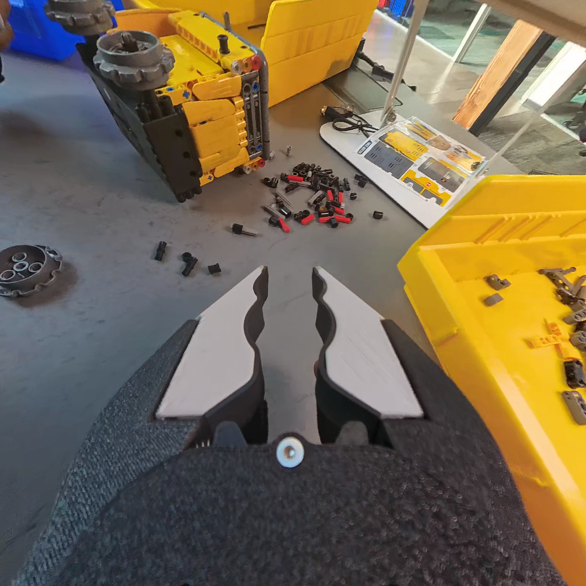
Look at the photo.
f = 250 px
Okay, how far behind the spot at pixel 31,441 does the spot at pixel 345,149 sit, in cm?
18.1 cm

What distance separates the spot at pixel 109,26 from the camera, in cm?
16.3 cm

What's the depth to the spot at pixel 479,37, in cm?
333.6 cm

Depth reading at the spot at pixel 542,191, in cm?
15.4 cm

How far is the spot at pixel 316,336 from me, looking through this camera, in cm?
18.2 cm

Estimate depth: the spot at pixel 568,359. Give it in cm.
20.2 cm

